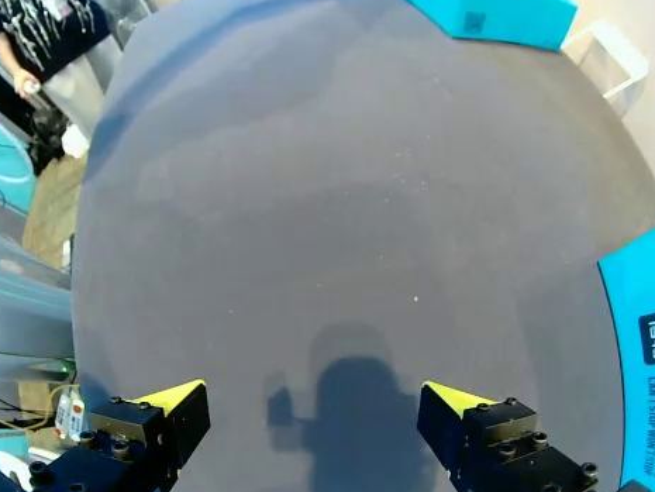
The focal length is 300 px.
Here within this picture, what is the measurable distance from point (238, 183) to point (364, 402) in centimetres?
24.9

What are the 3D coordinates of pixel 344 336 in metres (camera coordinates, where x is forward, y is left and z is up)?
(0.244, -0.015, -0.076)

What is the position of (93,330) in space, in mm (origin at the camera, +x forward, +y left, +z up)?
(262, 279, -93)

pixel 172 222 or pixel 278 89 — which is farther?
pixel 278 89

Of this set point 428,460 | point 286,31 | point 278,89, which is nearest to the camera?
point 428,460

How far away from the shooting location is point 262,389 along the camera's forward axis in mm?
233

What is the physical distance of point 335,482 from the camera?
0.198m

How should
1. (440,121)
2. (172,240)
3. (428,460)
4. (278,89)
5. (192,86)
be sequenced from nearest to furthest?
(428,460), (172,240), (440,121), (278,89), (192,86)

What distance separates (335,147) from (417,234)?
0.421ft

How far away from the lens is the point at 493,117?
316mm

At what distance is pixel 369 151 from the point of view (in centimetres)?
30.6

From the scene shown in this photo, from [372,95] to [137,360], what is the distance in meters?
0.409

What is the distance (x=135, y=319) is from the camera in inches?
10.36

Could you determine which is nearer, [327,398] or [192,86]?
[327,398]

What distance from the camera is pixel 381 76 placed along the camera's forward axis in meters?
0.349

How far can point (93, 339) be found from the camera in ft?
0.848

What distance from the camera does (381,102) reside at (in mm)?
331

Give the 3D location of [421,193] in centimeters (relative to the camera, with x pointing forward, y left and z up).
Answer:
(28.4, -9.4, 5.3)

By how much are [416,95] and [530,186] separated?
17.8 centimetres

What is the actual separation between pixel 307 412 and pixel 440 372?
12.0cm

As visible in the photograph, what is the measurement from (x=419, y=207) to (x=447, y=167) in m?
0.064

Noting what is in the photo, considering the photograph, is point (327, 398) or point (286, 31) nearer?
point (327, 398)

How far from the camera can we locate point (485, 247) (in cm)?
26.0
